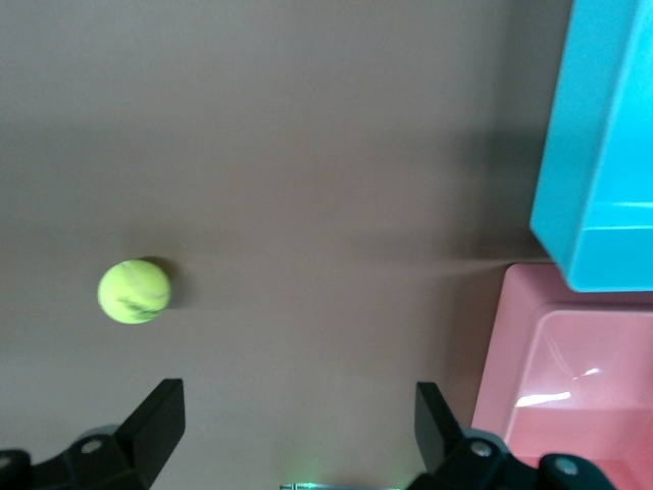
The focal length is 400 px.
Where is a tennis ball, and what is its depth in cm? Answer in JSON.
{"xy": [135, 288], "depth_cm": 39.5}
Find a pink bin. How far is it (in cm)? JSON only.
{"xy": [567, 383], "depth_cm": 48.6}
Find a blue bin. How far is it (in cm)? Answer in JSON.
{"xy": [615, 188], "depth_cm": 38.5}
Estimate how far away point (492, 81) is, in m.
0.34
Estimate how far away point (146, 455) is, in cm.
11.9
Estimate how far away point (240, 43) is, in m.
0.34
